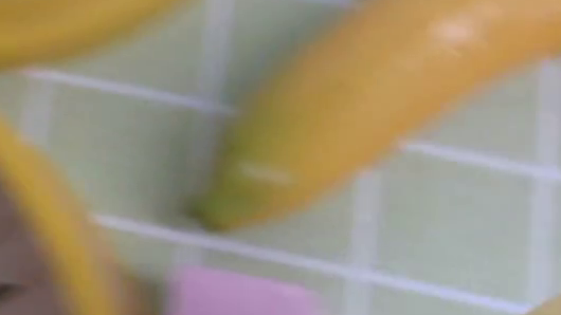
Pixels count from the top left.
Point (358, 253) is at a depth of 27.8 cm.
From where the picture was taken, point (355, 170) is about 26.2 cm away.
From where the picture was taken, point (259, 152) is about 26.2 cm away.
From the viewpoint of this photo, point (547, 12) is 25.7 cm away.
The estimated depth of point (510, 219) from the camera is 27.8 cm.
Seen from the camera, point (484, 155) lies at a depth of 28.4 cm.
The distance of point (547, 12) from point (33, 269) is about 15.0 cm.
